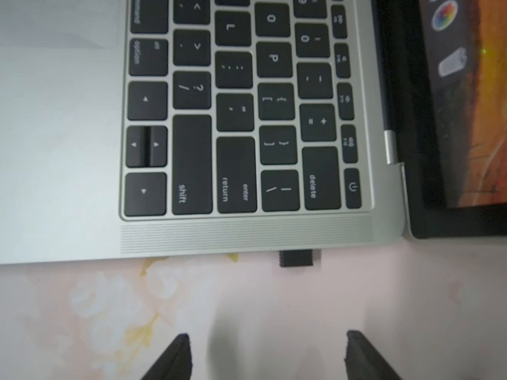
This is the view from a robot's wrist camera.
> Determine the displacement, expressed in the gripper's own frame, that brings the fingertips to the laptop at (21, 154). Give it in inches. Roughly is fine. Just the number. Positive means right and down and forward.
[-4, -2, 2]
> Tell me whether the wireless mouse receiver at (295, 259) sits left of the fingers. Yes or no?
no
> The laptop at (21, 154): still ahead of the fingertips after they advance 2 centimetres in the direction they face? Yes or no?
yes
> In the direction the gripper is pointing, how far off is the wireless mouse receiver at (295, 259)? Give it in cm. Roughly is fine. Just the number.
3
